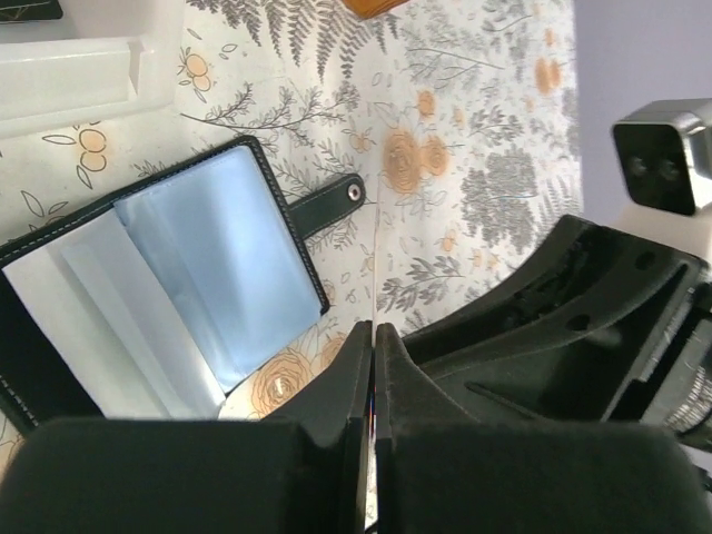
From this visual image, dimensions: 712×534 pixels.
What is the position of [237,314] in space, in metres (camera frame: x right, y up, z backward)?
(-0.054, -0.022, -0.225)

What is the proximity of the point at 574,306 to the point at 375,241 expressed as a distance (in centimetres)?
15.6

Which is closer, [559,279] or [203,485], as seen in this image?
[203,485]

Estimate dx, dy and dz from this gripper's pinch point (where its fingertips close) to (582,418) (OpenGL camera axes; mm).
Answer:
(79, -37, -26)

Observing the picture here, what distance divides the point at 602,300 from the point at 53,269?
0.609ft

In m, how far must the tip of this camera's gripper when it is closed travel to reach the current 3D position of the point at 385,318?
0.170

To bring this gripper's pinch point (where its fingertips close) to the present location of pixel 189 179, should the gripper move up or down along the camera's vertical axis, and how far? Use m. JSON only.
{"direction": "up", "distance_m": 0.058}

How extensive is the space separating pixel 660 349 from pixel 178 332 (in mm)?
186

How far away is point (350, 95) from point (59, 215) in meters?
0.178

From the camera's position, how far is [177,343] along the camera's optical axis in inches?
7.84

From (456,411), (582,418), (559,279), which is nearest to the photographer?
(456,411)

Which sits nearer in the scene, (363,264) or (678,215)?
(678,215)

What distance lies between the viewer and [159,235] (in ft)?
0.658

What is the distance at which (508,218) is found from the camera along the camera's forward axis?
0.449 meters

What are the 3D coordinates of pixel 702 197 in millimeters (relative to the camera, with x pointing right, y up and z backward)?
(136, 27, -179)

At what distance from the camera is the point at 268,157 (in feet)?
0.823

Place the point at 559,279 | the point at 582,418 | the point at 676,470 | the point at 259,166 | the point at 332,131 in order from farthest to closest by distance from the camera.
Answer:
the point at 332,131
the point at 259,166
the point at 559,279
the point at 582,418
the point at 676,470

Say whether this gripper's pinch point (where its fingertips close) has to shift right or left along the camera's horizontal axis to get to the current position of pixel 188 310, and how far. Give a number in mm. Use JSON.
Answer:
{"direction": "left", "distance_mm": 78}

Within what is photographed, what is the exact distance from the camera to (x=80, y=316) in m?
0.159

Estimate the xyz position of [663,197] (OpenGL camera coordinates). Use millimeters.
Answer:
(131, 30, -195)

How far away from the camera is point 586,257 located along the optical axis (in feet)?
0.650

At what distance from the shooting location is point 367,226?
30.5 cm

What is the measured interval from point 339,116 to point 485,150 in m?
0.179

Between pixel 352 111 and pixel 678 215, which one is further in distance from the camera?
pixel 352 111

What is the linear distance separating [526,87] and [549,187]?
111mm

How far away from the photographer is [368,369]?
0.336ft

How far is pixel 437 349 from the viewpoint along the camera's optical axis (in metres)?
0.200
